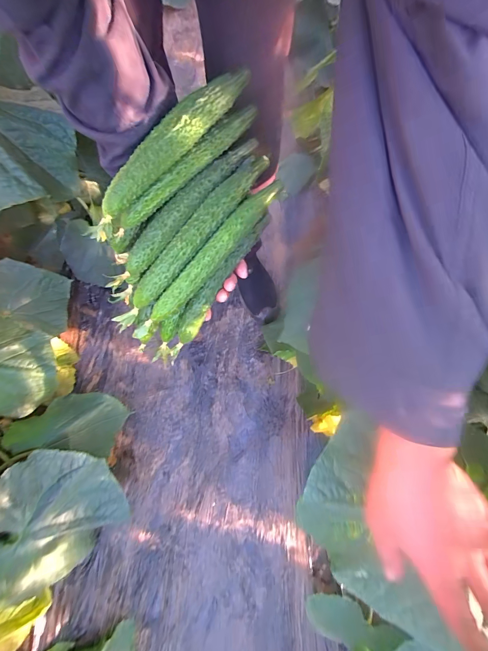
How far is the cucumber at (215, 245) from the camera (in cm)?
43.9
